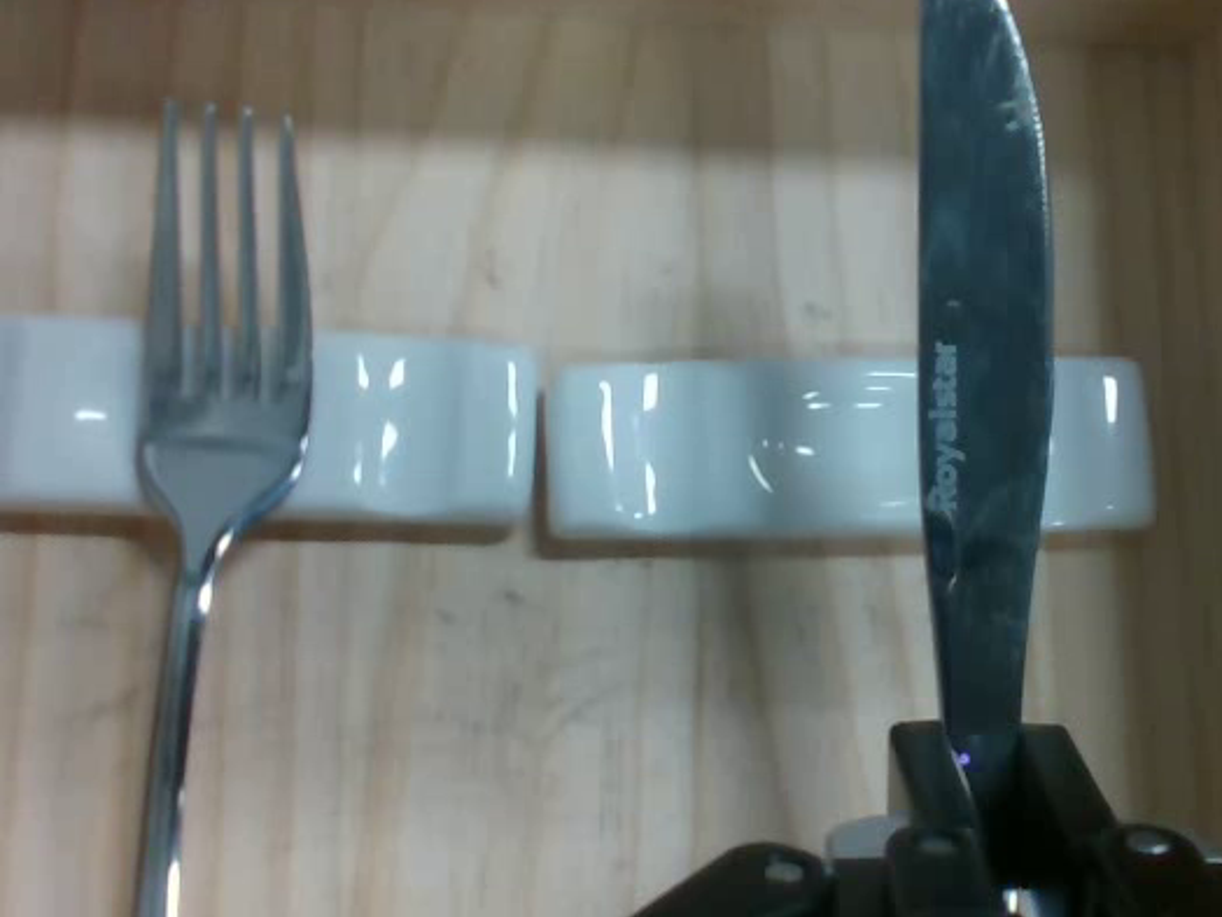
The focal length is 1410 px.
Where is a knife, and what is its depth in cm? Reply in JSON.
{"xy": [980, 386], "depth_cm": 17.4}
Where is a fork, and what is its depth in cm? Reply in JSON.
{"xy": [206, 456], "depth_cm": 23.8}
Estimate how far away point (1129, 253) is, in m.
0.284
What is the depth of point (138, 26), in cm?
26.6
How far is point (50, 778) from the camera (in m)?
0.240
